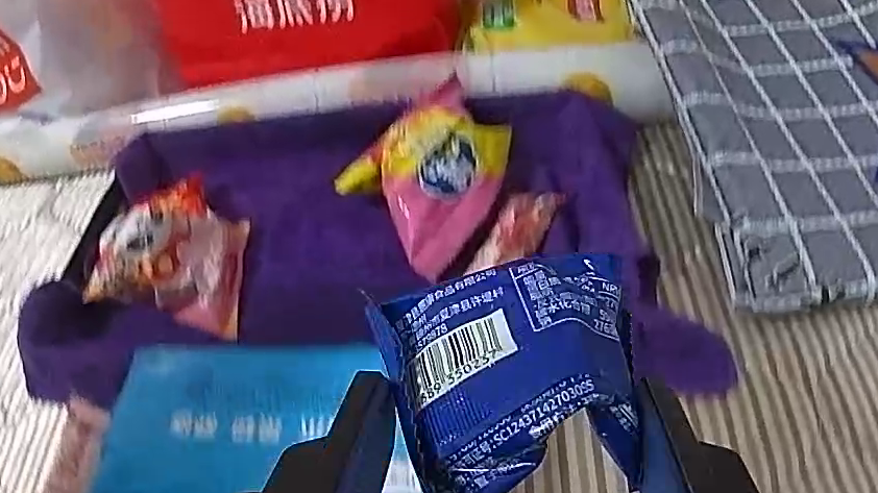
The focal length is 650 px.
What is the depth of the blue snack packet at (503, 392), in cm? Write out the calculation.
True span ≈ 4.3 cm
Opposite edges: (398, 420), (632, 360)
Span in pixels = √((632 - 398)² + (420 - 360)²) = 242 px
Depth = focal length · true span / span in pixels = 650 · 4.3 / 242 = 11.5 cm
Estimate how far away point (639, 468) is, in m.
0.10
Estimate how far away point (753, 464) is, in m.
0.27
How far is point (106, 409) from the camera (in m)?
0.29
